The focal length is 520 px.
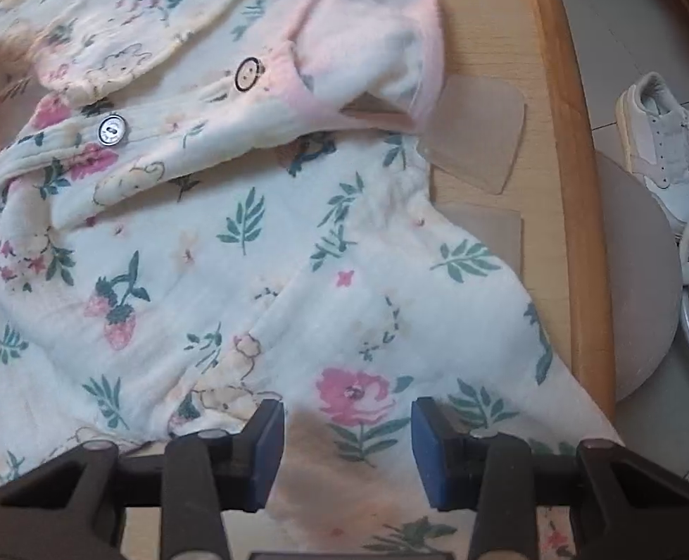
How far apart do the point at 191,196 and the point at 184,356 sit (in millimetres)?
65

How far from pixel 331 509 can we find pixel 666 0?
99.0 cm

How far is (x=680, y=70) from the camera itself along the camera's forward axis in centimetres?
67.0

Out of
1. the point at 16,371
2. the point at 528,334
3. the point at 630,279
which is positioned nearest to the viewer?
the point at 528,334

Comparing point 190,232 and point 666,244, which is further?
point 666,244

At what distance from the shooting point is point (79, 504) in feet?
0.216

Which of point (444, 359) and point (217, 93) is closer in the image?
point (444, 359)

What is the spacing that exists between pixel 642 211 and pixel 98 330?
482mm

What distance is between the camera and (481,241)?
0.606ft

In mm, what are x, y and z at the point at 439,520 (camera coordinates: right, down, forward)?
(31, 80, 159)

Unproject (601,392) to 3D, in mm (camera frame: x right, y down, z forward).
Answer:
(89, 39, 164)

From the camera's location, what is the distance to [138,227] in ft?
0.665

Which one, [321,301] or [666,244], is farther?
[666,244]

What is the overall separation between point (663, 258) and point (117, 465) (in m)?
0.502

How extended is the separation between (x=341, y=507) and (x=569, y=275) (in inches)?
4.50

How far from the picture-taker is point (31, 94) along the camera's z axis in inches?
9.49

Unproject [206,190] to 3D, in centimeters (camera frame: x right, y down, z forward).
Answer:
(-5.5, -3.6, 20.3)

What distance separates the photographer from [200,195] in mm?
203

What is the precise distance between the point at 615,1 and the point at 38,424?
0.971 meters

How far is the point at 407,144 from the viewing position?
19.6 cm

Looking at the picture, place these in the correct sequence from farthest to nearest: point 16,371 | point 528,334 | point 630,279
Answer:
point 630,279 > point 16,371 > point 528,334

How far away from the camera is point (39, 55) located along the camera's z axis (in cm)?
23.8

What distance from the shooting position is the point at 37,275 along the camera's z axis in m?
0.199
